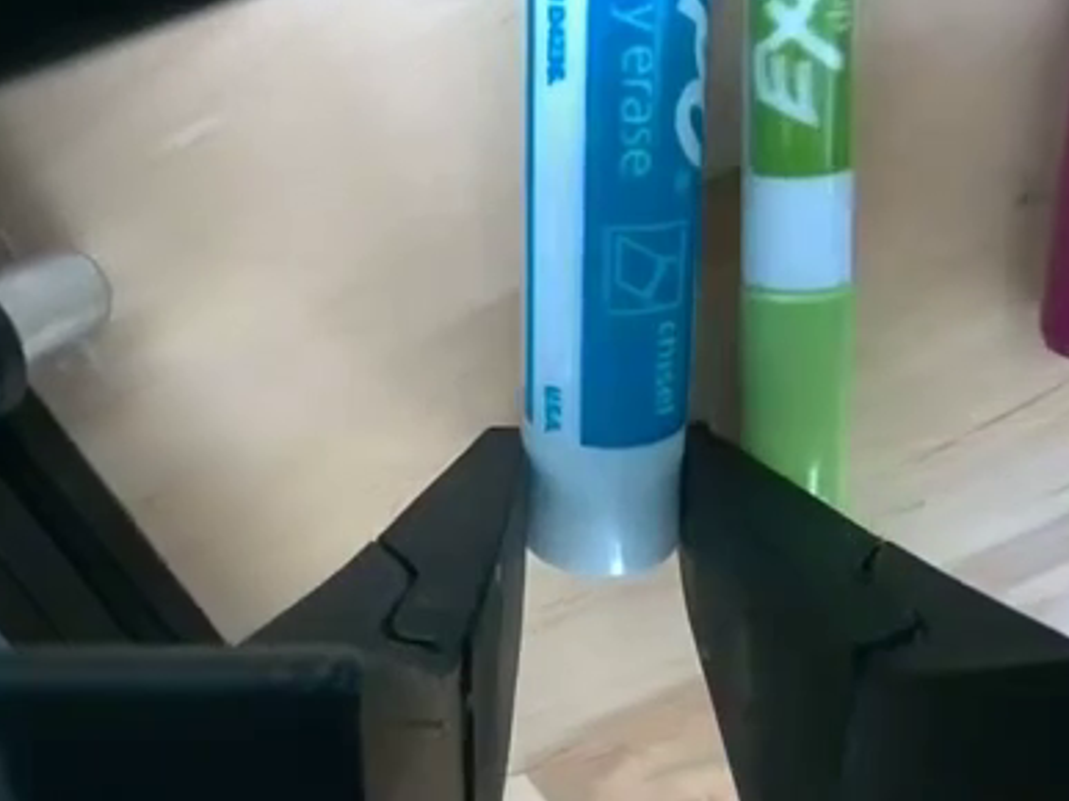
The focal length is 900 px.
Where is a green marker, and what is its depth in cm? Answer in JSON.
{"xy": [802, 89], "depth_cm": 8.4}
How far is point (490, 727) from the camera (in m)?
0.071
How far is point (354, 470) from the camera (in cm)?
12.2
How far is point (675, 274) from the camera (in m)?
0.086
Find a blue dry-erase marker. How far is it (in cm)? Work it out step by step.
Position in the image: (609, 172)
Edge pixels: (527, 194), (701, 194)
Apparent span = 701 - 527 = 174 px
Actual span ≈ 1.7 cm
Distance = focal length × actual span / apparent span = 900 × 1.7 / 174 = 8.8 cm
